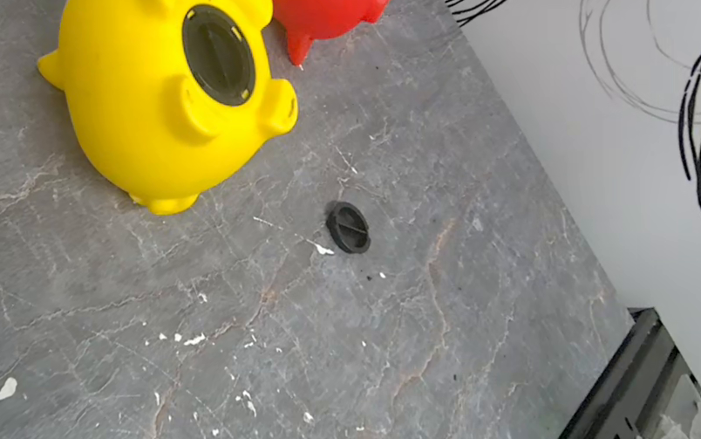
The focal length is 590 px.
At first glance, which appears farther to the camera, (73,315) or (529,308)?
(529,308)

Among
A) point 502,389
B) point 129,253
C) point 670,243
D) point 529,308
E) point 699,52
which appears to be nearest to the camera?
point 129,253

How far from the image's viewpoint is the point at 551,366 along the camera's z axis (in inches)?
21.86

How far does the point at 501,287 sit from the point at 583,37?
0.338 meters

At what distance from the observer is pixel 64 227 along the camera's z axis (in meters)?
0.263

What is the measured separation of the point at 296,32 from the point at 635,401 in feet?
1.430

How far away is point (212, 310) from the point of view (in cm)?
31.4

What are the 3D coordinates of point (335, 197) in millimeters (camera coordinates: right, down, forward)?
(-15, -16, 431)

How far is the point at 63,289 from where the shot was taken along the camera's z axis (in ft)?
0.825

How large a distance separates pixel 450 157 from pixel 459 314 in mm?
155

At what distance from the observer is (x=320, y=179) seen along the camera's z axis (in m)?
0.427

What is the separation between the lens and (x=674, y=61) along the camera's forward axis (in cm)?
70.3

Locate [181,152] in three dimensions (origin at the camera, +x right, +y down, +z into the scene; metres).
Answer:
(-0.073, -0.027, 0.243)

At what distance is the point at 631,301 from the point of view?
780 mm

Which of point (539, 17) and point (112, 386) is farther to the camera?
point (539, 17)

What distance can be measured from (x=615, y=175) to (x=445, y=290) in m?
0.358

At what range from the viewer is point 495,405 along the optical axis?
1.557 feet

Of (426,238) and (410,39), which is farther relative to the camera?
(410,39)

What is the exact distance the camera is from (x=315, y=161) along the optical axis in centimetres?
43.0

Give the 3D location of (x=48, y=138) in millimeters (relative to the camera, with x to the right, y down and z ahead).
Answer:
(-154, -38, 271)

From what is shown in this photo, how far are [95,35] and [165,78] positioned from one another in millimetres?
40

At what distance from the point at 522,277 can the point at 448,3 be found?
384mm

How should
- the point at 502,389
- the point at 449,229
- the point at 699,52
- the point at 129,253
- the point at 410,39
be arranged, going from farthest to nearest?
1. the point at 699,52
2. the point at 410,39
3. the point at 449,229
4. the point at 502,389
5. the point at 129,253
